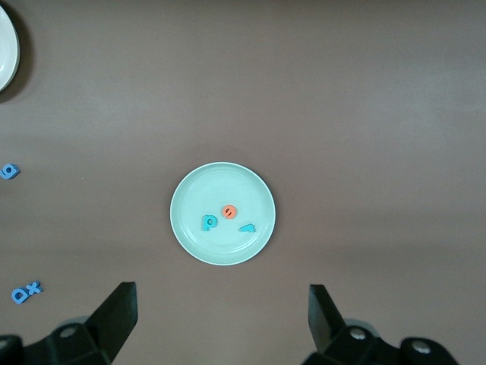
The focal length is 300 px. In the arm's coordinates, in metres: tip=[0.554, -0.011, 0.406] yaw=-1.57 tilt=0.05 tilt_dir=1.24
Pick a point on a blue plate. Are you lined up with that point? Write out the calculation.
Blue plate: at (222, 205)
Going straight down, the gripper lands at: (246, 193)
Offset right in the picture ≈ -0.048 m
Offset up in the picture ≈ -0.023 m
Picture right, in the arm's axes = (cos(yaw), sin(yaw)) = (cos(-1.57), sin(-1.57)) = (0.001, -1.000)
Picture up, in the arm's axes = (-sin(yaw), cos(yaw)) = (1.000, 0.001)
Move = offset right × picture right + offset up × picture up = -0.048 × (0.001, -1.000) + (-0.023) × (1.000, 0.001) = (-0.023, 0.048) m
Target = tip + move = (0.554, -0.011) + (-0.023, 0.048) = (0.531, 0.037) m
Distance to move = √((-0.023)² + 0.048²) = 0.053 m
Lined up (within 0.02 m)? 0.053 ≥ 0.02, so no
